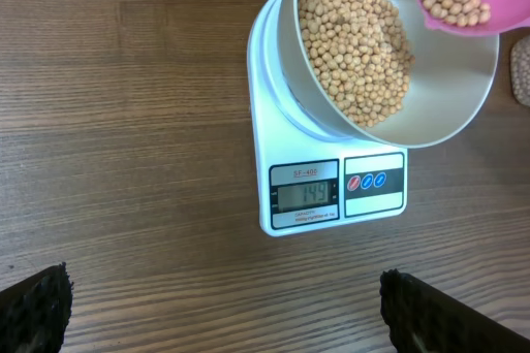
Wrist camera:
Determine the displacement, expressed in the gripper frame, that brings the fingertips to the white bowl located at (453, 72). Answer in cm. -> 17.4 cm to the right, 2.4 cm up and 19.9 cm forward
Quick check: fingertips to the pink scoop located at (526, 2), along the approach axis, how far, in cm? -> 13.0 cm
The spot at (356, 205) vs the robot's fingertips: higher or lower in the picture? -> higher
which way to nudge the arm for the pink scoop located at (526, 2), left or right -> right
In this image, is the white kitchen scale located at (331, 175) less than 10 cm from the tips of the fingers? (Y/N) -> N
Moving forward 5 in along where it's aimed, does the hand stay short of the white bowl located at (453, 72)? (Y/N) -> Y
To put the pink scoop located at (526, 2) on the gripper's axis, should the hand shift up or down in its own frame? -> up
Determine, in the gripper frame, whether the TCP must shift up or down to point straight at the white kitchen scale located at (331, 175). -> down
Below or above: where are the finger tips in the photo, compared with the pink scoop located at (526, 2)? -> below
